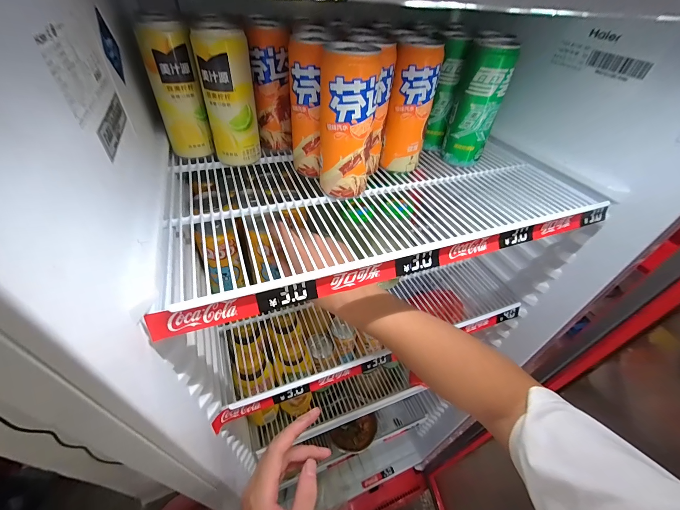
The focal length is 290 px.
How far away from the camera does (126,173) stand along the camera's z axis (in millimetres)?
241

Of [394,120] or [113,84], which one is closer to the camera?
[113,84]

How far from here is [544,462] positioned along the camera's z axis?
0.887ft

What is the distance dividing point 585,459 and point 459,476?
2.752ft

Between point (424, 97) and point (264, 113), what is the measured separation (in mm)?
204

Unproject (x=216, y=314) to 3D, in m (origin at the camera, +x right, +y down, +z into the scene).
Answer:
(-0.095, 0.046, 0.225)

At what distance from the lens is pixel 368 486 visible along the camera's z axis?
1.003 meters

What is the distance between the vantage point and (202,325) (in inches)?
8.80

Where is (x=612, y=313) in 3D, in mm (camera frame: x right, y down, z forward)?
(649, 139, 691)

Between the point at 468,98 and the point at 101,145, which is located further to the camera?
the point at 468,98

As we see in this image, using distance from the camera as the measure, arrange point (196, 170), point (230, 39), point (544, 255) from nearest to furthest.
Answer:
point (230, 39) < point (196, 170) < point (544, 255)

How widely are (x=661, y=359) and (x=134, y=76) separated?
1.694 meters

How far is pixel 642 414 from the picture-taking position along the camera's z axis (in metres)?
1.198

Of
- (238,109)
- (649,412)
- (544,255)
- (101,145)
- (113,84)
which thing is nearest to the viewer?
(101,145)

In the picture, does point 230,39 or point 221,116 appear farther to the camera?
point 221,116

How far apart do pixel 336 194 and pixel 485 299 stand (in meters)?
0.413

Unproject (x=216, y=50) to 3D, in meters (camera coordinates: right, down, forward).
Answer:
(-0.125, -0.208, 0.295)

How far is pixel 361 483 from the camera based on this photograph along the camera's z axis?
1.004m

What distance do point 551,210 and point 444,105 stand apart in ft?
0.712

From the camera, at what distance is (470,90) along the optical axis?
362 millimetres

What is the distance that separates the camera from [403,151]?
0.376m

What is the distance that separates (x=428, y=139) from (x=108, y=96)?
1.281ft

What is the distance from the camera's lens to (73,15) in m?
0.209
